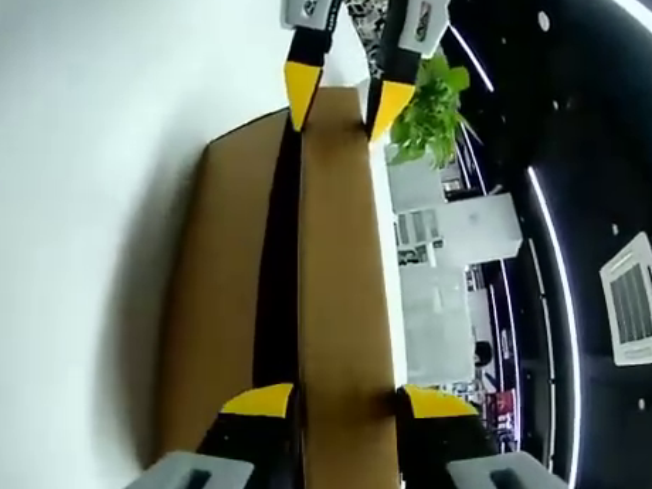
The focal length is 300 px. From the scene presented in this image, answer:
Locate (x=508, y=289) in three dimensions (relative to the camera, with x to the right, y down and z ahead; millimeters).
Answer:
(3207, 784, 4533)

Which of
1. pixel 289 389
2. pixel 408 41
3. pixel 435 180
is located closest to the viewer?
pixel 289 389

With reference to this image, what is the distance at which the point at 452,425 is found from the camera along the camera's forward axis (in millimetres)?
72

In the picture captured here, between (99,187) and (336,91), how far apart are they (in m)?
0.183

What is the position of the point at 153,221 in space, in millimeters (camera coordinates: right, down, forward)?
(-126, -17, 193)

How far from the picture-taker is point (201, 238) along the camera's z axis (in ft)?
0.636

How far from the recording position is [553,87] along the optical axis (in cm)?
215.5

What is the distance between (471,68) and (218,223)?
5383mm

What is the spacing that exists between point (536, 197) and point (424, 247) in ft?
6.325

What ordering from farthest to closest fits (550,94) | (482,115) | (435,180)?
(482,115), (550,94), (435,180)

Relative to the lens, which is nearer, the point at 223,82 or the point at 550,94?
the point at 223,82

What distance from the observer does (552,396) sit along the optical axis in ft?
10.202

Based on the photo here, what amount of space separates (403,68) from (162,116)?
0.627 feet

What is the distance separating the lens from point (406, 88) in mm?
168

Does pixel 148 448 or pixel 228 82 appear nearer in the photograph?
pixel 148 448

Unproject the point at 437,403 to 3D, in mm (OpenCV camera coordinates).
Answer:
(38, 54, 87)

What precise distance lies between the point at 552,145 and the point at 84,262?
390.3 cm

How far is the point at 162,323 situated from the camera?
0.183 meters

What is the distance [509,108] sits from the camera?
3.364 meters

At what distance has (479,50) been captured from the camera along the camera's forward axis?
349.8 centimetres

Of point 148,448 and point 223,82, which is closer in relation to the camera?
point 148,448

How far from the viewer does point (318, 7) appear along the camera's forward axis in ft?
0.428

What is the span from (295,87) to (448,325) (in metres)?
1.091
